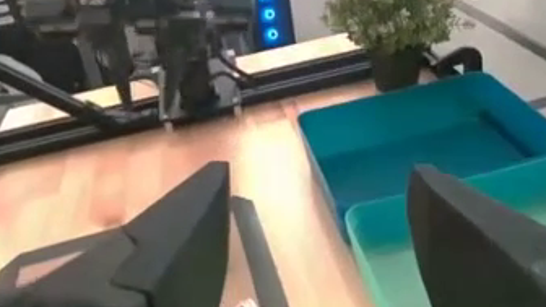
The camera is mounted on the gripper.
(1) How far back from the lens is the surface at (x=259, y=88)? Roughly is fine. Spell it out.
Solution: Eighty-three centimetres.
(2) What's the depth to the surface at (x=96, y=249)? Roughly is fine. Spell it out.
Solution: Seven centimetres.
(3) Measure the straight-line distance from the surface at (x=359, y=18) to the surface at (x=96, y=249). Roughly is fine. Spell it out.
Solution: Sixty-five centimetres.
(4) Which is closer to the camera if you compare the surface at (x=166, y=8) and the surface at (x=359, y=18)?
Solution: The surface at (x=166, y=8).
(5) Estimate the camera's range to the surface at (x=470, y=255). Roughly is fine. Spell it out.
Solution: Eight centimetres.
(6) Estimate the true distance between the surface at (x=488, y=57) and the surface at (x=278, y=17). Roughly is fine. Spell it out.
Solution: One hundred eleven centimetres.
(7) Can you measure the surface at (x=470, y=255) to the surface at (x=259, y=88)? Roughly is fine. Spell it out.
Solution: Seventy-six centimetres.
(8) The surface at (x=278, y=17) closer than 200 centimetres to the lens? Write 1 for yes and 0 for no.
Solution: 0
